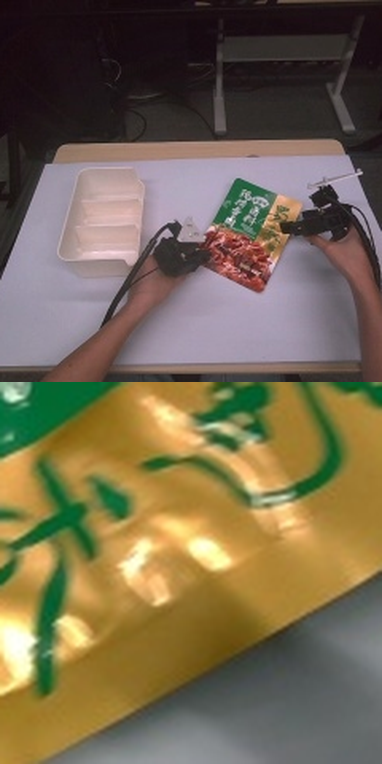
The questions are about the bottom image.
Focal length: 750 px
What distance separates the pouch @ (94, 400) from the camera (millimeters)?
Maybe 157 millimeters.
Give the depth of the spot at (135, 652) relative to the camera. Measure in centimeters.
Somewhere near 14.4 centimeters.
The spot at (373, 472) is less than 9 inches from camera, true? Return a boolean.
true
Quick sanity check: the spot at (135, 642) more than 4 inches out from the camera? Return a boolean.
true
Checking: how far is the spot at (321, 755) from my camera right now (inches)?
Close to 5.4 inches.
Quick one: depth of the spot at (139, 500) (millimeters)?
It's 151 millimeters away.
